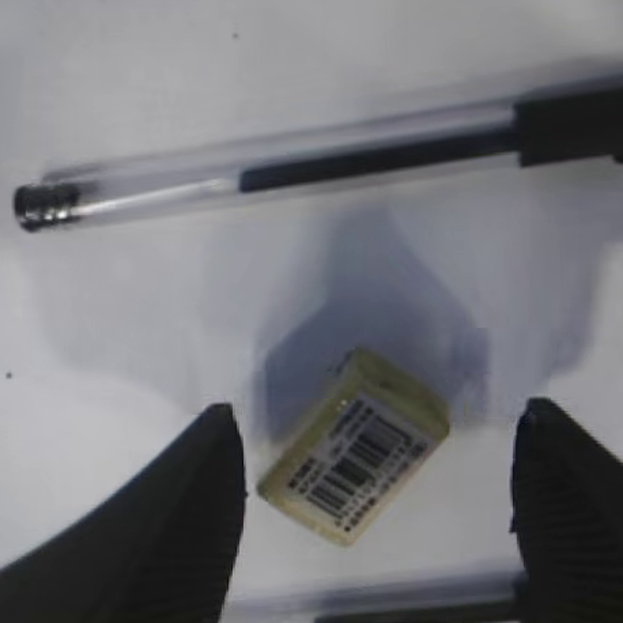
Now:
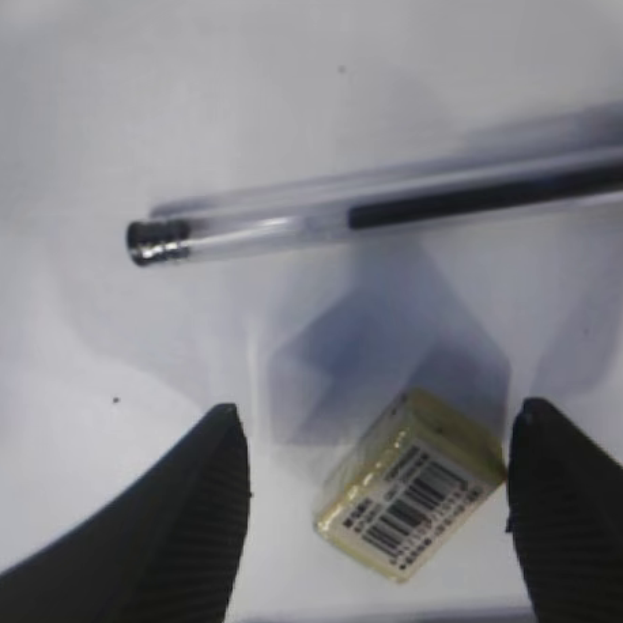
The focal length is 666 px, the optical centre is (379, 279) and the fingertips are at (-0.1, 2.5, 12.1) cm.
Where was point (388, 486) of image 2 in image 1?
[332, 443]
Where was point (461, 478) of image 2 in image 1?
[406, 433]
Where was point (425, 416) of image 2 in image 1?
[369, 371]
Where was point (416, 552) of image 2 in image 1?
[361, 513]
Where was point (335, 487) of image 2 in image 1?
[279, 450]
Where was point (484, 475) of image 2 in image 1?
[430, 430]
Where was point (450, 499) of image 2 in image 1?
[395, 455]
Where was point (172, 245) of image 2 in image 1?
[62, 210]
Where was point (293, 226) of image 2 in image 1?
[187, 189]
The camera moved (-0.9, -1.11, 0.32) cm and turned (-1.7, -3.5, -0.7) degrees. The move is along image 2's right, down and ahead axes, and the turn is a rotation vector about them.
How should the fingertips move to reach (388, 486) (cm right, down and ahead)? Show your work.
Same point in image 1: (332, 443)
Lens distortion: small
Corrected for the turn = (332, 443) rotated by (1.7, 3.5, 0.7) degrees = (371, 421)
Parallax in y = 421 − 486 = -65 px
Pixels from centre = 421 − 279 = 142 px
Depth = (focal length × move down − pixels from centre × move ahead) / parallax = (666 × (-1.11) − 142 × 0.32) / (-65) = (-739.26 − 45.44) / (-65) = -784.7 / (-65) = 12.1 cm
Right of the camera = (x − centre x) × depth / focal length = (388 − 379) × 12.1 / 666 = 0.2 cm
Down from the camera = (y − centre y) × depth / focal length = (486 − 279) × 12.1 / 666 = 3.8 cm
From the fingertips = (right, down, depth) − fingertips = (0.2, 3.8, 12.1) − (-0.1, 2.5, 12.1) = (0.3, 1.3, 0.0) cm
Is that point where the fingertips would close? maybe
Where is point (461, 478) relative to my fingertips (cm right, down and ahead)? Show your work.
Same point in image 1: (406, 433)
Lens distortion: small
Corrected for the turn = (406, 433) rotated by (1.7, 3.5, 0.7) degrees = (445, 413)
Parallax in y = 413 − 478 = -65 px
Pixels from centre = 413 − 279 = 134 px
Depth = (focal length × move down − pixels from centre × move ahead) / parallax = (666 × (-1.11) − 134 × 0.32) / (-65) = (-739.26 − 42.88) / (-65) = -782.14 / (-65) = 12.0 cm
Right of the camera = (x − centre x) × depth / focal length = (461 − 379) × 12.0 / 666 = 1.5 cm
Down from the camera = (y − centre y) × depth / focal length = (478 − 279) × 12.0 / 666 = 3.6 cm
From the fingertips = (right, down, depth) − fingertips = (1.5, 3.6, 12.0) − (-0.1, 2.5, 12.1) = (1.6, 1.1, -0.1) cm
Is that point where the fingertips would close? yes
